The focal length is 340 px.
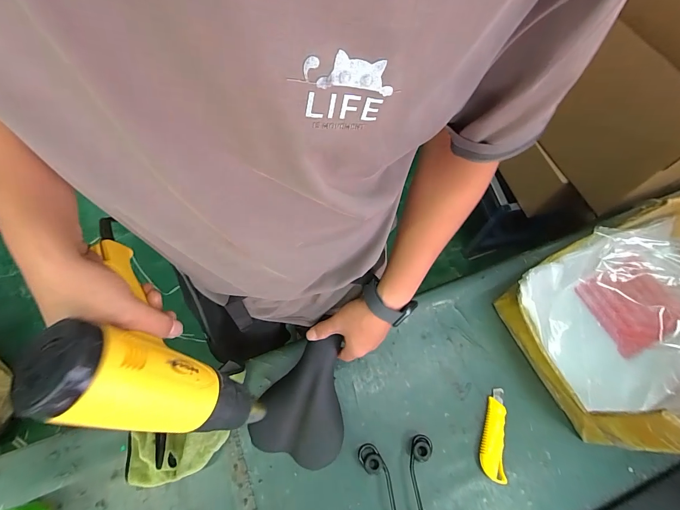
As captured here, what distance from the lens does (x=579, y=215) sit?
1.25 m

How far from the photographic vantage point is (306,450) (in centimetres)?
54.5

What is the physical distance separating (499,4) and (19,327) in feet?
6.00

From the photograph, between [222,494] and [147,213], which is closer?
[147,213]

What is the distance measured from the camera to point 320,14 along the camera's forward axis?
14.6cm

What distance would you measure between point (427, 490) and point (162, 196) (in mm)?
619

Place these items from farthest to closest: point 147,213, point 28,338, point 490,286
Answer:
point 28,338 → point 490,286 → point 147,213

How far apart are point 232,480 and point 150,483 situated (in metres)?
0.13

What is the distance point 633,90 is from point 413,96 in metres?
1.18

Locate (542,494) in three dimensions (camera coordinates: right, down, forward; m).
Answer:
(0.345, 0.409, 0.572)

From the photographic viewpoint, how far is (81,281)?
284mm

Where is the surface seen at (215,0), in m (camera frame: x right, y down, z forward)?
(-0.050, -0.101, 0.133)

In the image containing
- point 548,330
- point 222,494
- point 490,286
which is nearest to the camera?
point 222,494

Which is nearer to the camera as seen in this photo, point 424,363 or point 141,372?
point 141,372

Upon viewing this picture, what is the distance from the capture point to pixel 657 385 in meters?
0.60

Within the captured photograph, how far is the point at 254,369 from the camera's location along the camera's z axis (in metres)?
0.63

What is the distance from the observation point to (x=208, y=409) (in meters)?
0.33

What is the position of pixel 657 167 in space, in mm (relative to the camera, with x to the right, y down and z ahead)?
(747, -205, 789)

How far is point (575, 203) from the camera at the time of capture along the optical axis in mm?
1263

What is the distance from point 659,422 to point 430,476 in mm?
339

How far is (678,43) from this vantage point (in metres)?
0.92

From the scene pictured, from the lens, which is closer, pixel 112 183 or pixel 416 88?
pixel 416 88

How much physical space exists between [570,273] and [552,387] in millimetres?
229
